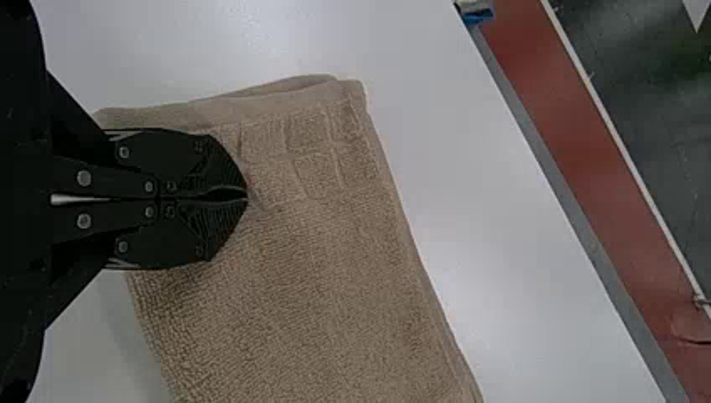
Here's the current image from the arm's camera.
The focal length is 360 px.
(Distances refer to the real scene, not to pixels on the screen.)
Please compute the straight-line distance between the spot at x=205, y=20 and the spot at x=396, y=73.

Looks like 23.3 centimeters.

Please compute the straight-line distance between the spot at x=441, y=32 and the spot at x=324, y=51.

Looks like 19.7 centimeters.

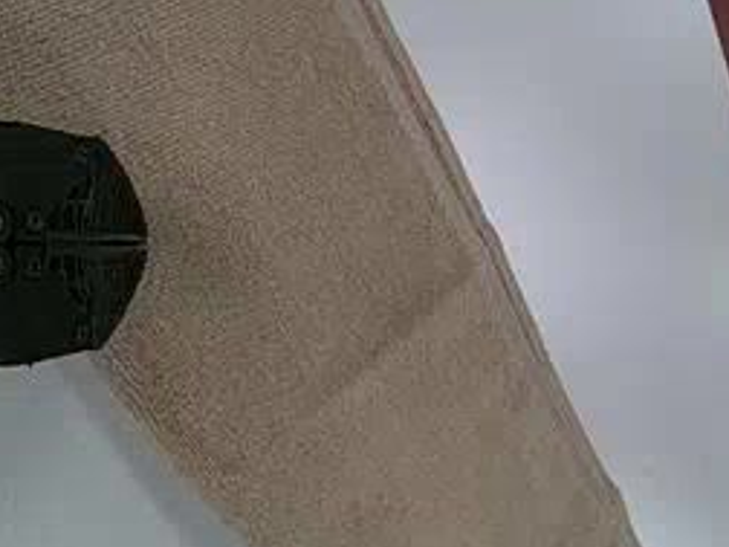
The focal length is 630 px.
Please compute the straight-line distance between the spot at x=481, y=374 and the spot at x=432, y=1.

Looks like 17.7 centimeters.

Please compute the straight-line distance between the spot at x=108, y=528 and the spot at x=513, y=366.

Looks like 19.7 centimeters.

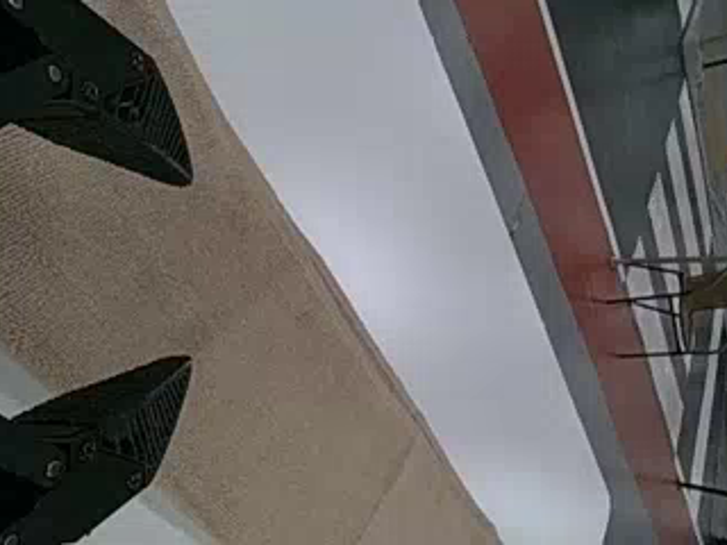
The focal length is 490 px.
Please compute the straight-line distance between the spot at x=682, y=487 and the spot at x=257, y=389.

Looks like 578.1 centimeters.

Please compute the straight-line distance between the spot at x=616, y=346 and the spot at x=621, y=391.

Looks like 34.7 centimeters.

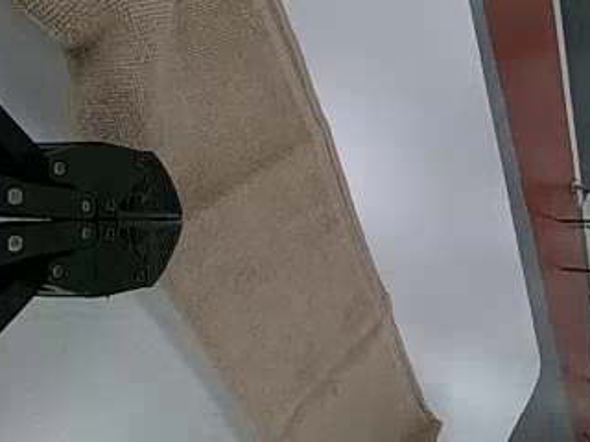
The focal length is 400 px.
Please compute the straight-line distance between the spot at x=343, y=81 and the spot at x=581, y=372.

Looks like 481.3 centimeters.

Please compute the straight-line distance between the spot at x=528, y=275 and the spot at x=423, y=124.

Looks like 278.1 centimeters.

